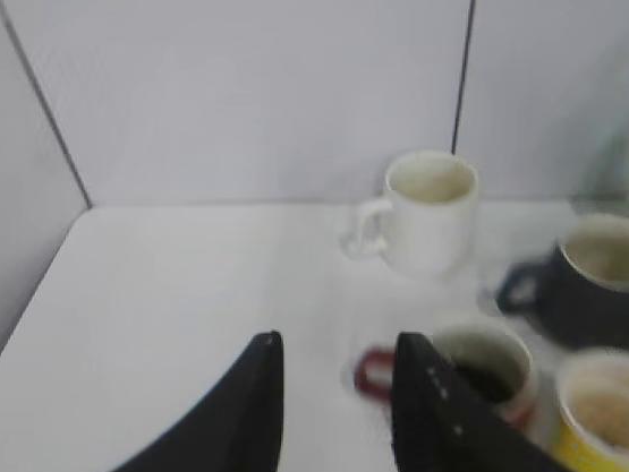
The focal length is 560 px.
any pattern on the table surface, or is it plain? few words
Plain white, no pattern
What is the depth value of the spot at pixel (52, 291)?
around 53.1 cm
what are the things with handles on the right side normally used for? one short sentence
They're mugs, normally used for drinking things like coffee or tea.
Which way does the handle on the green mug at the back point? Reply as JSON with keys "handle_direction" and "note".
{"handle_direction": "left", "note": "the mug at the back is white or cream, not green"}
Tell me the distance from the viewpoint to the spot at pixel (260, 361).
around 10.2 cm
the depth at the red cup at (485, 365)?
around 39.0 cm
